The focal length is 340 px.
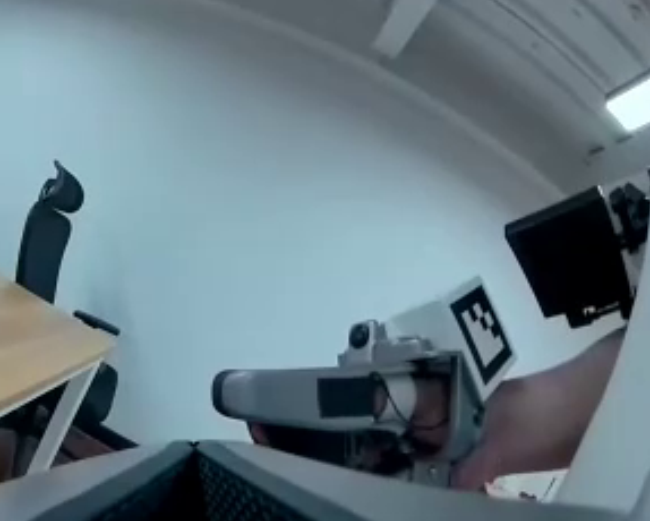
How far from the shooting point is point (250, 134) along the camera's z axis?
1.753 meters

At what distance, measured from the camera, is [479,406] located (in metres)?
0.200

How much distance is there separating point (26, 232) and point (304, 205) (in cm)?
132.3

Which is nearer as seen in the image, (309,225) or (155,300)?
(155,300)

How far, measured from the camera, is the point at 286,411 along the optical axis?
6.48 inches

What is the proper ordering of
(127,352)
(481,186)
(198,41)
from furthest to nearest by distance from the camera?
1. (481,186)
2. (198,41)
3. (127,352)

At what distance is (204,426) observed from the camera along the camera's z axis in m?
1.589

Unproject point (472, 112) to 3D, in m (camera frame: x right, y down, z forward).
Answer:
(0.921, -0.859, 2.075)

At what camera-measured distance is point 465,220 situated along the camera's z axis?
6.925 feet

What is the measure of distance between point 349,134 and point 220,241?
0.931 meters

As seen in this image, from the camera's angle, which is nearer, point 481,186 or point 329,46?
point 329,46

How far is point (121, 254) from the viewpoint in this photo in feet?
4.915

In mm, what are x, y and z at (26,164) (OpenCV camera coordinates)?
(-1580, -568, 1345)

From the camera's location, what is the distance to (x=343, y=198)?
6.172 ft

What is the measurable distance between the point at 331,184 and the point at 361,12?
1117mm

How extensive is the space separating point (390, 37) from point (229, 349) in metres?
1.873

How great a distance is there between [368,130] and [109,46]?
159.3cm

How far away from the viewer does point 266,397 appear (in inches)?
6.47

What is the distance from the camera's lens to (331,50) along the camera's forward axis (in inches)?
74.41

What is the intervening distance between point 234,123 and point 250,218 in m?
0.534

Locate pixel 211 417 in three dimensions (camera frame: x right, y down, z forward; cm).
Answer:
(-53.1, 82.0, 160.2)

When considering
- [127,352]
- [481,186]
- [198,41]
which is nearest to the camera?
[127,352]

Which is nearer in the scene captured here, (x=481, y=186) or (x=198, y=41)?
(x=198, y=41)
